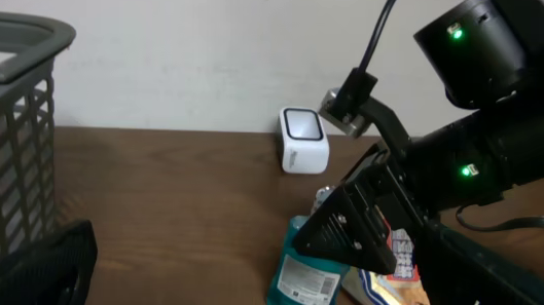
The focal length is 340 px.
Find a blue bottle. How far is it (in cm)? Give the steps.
Pixel: (309, 275)
Opposite edges: (280, 258), (342, 277)
Apparent size = √((342 - 280)² + (277 - 258)²) = 65 px
Physical size ≈ 6.6 cm
Distance = focal length × physical size / apparent size = 340 × 6.6 / 65 = 34.5 cm
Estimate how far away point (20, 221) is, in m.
0.286
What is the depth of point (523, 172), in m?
0.211
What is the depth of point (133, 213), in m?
0.498
